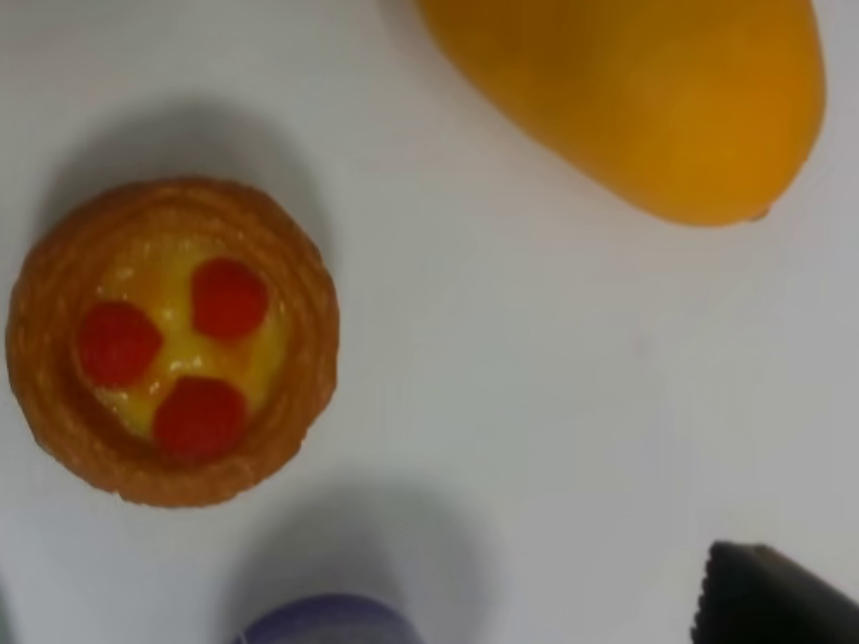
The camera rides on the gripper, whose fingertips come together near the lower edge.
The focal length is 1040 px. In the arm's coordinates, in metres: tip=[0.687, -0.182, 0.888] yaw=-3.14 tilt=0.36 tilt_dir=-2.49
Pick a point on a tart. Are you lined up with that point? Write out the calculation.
Tart: at (170, 340)
Where the gripper would land: (181, 423)
Error right in the image ≈ -0.002 m
Error up in the image ≈ 0.017 m
Image right, in the arm's axes = (cos(yaw), sin(yaw)) = (cos(-3.14), sin(-3.14)) = (-1.000, -0.002)
Image up, in the arm's axes = (-sin(yaw), cos(yaw)) = (0.002, -1.000)
Move = error right · image right + error up · image up = -0.002 · (-1.000, -0.002) + 0.017 · (0.002, -1.000) = (0.002, -0.017) m
Goal = tip + move = (0.687, -0.182) + (0.002, -0.017) = (0.689, -0.199) m
Length of the move = √(0.002² + (-0.017)²) = 0.017 m
Lined up (within 0.02 m)? 0.017 < 0.02, so yes
